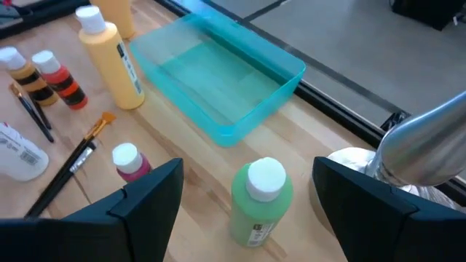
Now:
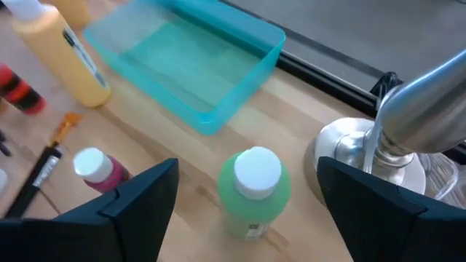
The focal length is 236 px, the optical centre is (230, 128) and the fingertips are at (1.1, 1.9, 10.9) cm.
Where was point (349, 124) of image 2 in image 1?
[355, 153]
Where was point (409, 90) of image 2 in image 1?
[408, 126]
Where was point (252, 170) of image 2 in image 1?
[263, 175]
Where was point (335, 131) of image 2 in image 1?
[341, 158]
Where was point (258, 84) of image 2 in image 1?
[276, 107]
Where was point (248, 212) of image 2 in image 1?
[255, 211]
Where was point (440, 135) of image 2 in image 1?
[432, 170]
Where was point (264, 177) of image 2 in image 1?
[272, 181]
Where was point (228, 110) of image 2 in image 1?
[246, 128]
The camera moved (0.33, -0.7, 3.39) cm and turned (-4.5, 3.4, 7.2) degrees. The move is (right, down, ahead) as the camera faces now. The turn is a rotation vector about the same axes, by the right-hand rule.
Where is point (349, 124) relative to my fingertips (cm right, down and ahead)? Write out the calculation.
Same point in image 1: (355, 153)
Lens distortion: small, but the parallax is too slight for a reliable depth
Depth ≈ 29.6 cm
Right of the camera = (x − centre x) × depth / focal length = (349 − 230) × 29.6 / 236 = 14.9 cm
Down from the camera = (y − centre y) × depth / focal length = (124 − 128) × 29.6 / 236 = -0.5 cm
Offset = (right, down, depth) − fingertips = (14.9, -0.5, 29.6) − (1.1, 1.9, 10.9) = (13.8, -2.4, 18.7) cm
If I closed now, would that point be between the fingertips? no
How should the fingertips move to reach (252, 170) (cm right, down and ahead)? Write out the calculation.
Same point in image 1: (263, 175)
Lens distortion: small
With the camera's turn undone = (263, 175) rotated by (4.5, -3.4, -7.2) degrees = (253, 152)
Parallax in y = 152 − 170 = -18 px
Pixels from centre = 152 − 128 = 24 px
Depth = (focal length × move down − pixels from centre × move ahead) / parallax = (236 × (-0.7) − 24 × 3.39) / (-18) = (-165.2 − 81.36) / (-18) = -246.56 / (-18) = 13.7 cm
Right of the camera = (x − centre x) × depth / focal length = (252 − 230) × 13.7 / 236 = 1.3 cm
Down from the camera = (y − centre y) × depth / focal length = (170 − 128) × 13.7 / 236 = 2.4 cm
Offset = (right, down, depth) − fingertips = (1.3, 2.4, 13.7) − (1.1, 1.9, 10.9) = (0.2, 0.5, 2.8) cm
If I closed now, would that point be between the fingertips? no
